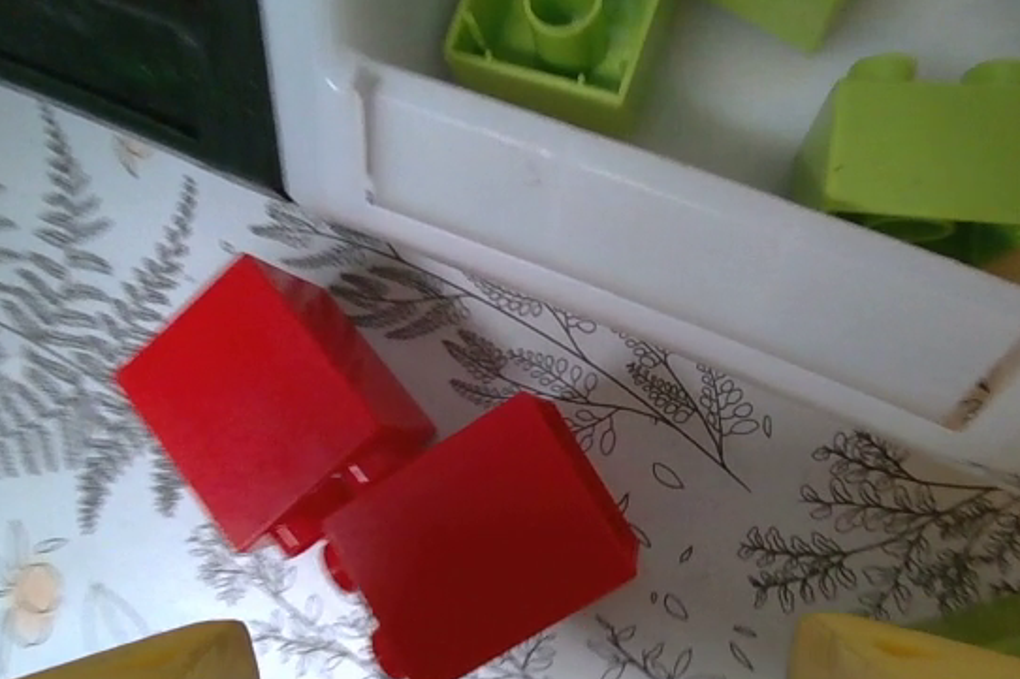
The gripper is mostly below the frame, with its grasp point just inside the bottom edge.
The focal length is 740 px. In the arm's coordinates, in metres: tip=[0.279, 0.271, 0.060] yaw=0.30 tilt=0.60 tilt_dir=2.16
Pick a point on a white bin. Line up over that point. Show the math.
White bin: at (657, 222)
Spot straight below the gripper: (539, 628)
Gap right in the picture ≈ 0.019 m
Gap up in the picture ≈ 0.055 m
Picture right, in the arm's axes = (cos(yaw), sin(yaw)) = (cos(0.30), sin(0.30)) = (0.955, 0.296)
Picture up, in the arm's axes = (-sin(yaw), cos(yaw)) = (-0.296, 0.955)
Move = gap right * picture right + gap up * picture up = 0.019 * (0.955, 0.296) + 0.055 * (-0.296, 0.955) = (0.002, 0.058) m
Goal = tip + move = (0.279, 0.271) + (0.002, 0.058) = (0.281, 0.329) m
Length of the move = sqrt(0.002^2 + 0.058^2) = 0.058 m
Lined up to begin with (within 0.02 m)? 0.058 >= 0.02, so no
